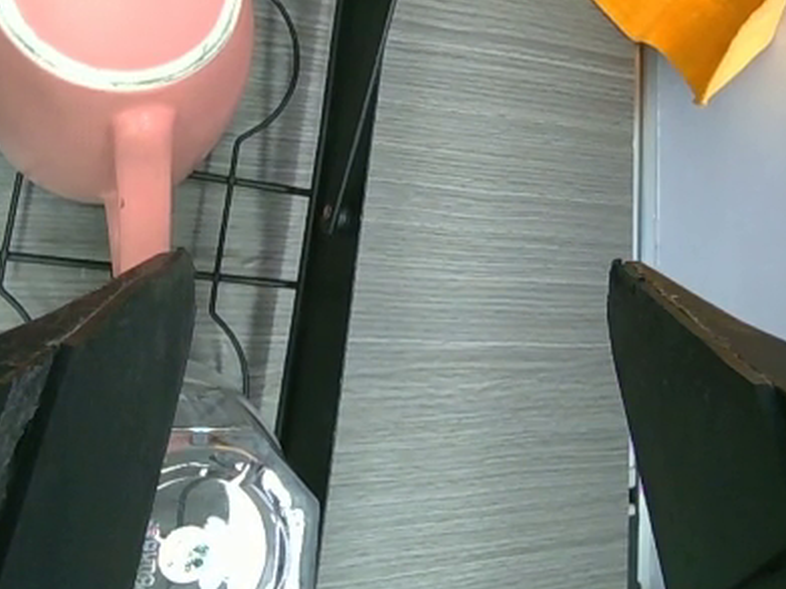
the dish rack seen at (354, 99) L/R:
left
